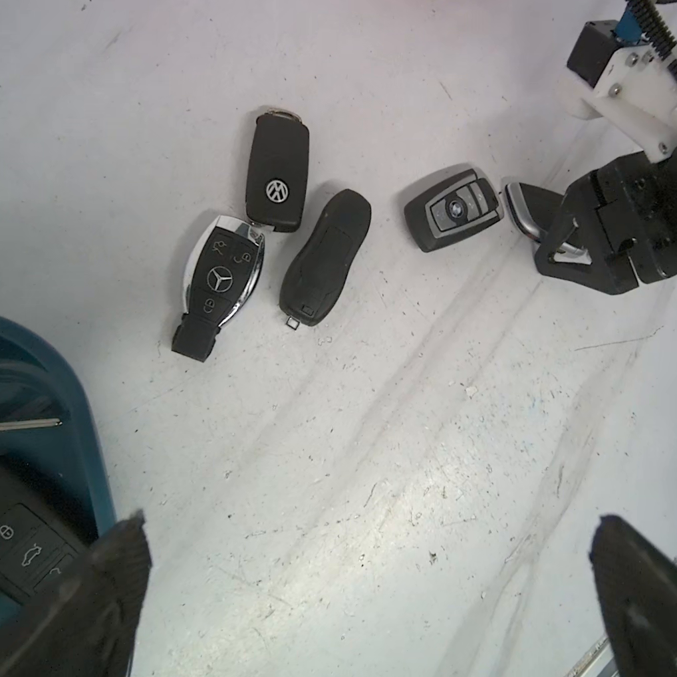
width across the dark rounded car key located at x=452, y=210	3.7 cm
